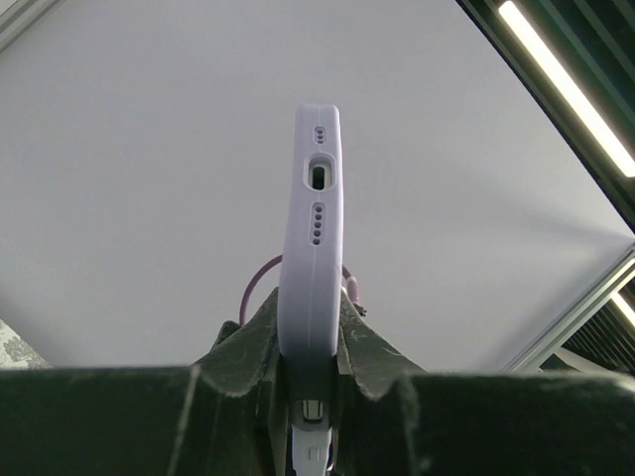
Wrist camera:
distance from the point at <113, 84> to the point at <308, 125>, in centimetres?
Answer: Approximately 72.8cm
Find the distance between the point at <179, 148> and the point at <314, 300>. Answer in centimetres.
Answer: Approximately 70.7cm
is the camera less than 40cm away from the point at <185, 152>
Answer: No
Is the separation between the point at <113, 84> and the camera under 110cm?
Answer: Yes
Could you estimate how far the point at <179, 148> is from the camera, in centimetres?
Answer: Approximately 73.3cm
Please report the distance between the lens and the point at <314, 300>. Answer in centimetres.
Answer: Approximately 8.8cm
